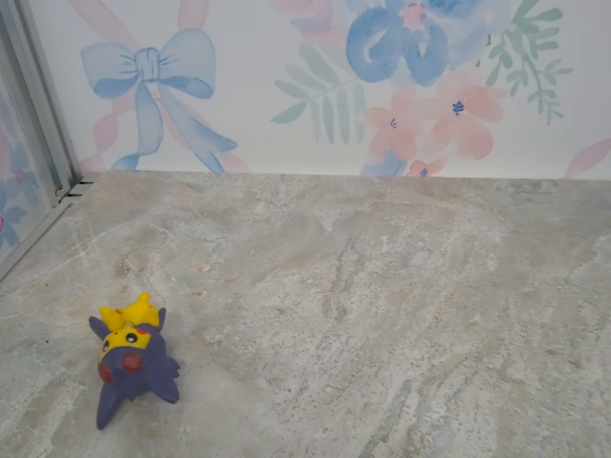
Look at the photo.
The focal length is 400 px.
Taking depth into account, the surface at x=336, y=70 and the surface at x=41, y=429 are 389 mm apart.
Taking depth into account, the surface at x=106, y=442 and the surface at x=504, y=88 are 463 mm apart.
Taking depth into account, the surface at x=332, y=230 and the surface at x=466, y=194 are 151 mm apart.
